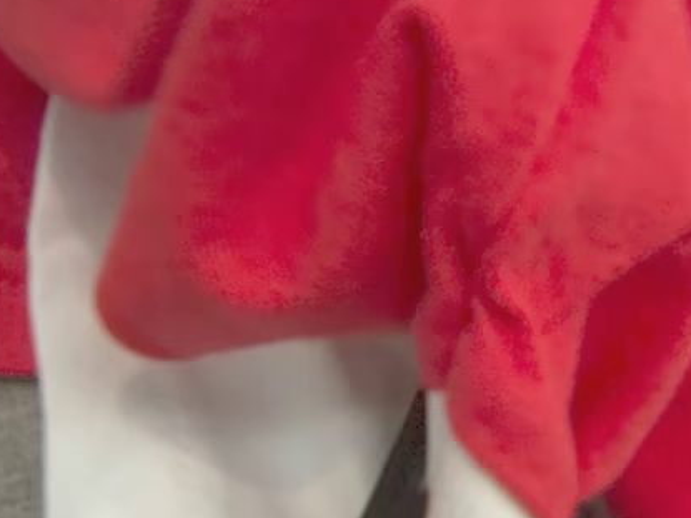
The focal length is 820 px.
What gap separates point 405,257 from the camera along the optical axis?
0.254 feet

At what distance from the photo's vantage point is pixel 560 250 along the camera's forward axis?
7.0cm

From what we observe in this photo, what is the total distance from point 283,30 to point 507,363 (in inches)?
1.38

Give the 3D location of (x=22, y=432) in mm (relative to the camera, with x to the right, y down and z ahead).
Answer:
(-42, 23, 112)

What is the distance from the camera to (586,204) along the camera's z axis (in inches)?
2.74

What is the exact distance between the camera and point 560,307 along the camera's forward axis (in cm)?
7.0

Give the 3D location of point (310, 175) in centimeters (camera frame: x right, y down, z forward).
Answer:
(-0.3, -0.8, 7.8)

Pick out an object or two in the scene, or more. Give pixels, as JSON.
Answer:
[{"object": "delivered garment", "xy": [558, 54]}]

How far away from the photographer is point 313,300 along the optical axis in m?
0.080

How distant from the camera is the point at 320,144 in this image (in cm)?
7.7

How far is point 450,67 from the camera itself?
0.068m

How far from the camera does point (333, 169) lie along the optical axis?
0.250 feet
